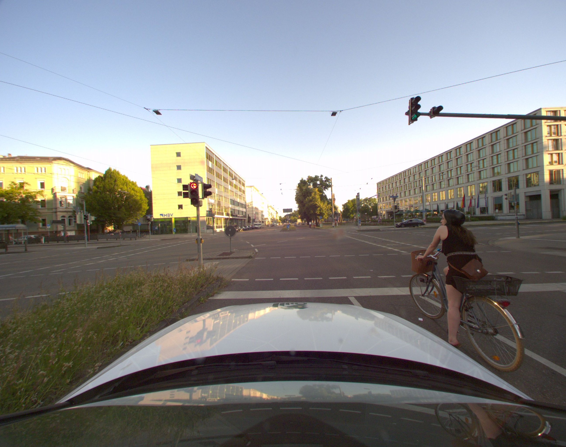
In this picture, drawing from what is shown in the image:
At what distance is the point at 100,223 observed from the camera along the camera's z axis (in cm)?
4495

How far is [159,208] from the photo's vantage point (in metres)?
53.6

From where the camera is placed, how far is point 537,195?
47395 mm

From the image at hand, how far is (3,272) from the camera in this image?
10272mm

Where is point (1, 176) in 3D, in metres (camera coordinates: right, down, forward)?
(-56.99, -9.11, 42.25)

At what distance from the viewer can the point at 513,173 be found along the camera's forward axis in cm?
4978

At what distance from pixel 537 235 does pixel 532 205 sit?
47550mm

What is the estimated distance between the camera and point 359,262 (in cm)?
819

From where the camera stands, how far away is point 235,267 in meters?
7.66

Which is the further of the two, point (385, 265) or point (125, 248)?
point (125, 248)

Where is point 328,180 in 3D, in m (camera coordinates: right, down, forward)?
(12.94, -12.76, 66.02)

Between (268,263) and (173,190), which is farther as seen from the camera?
(173,190)

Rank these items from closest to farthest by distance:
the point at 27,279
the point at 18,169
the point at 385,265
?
the point at 385,265
the point at 27,279
the point at 18,169

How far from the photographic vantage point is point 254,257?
10.1 m

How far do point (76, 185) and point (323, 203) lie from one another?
194 ft

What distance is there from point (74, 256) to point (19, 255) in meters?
6.68

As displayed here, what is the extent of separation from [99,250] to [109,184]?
36887 mm

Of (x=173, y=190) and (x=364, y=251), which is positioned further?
(x=173, y=190)

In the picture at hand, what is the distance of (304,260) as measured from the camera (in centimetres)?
895

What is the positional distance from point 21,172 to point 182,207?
29851mm

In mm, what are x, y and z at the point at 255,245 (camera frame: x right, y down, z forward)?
(-2287, 1676, 15196)

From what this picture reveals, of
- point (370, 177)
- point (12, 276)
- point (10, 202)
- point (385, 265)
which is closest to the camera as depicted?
point (385, 265)

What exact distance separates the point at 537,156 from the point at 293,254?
65.2 meters
